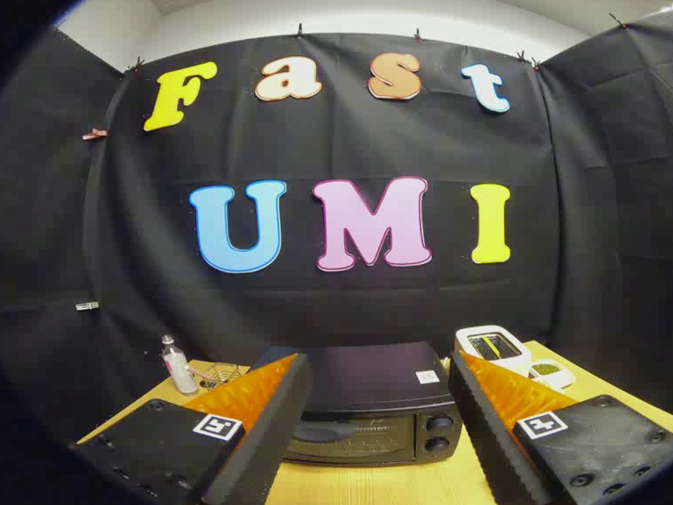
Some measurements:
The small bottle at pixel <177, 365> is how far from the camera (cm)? ~55.5 cm
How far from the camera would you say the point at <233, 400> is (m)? ~0.095 m
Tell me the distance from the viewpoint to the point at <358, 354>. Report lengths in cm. ~47.7 cm
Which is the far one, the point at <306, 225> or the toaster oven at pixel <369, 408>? the point at <306, 225>
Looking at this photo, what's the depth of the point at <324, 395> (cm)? ~34.8 cm
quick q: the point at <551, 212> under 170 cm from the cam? yes
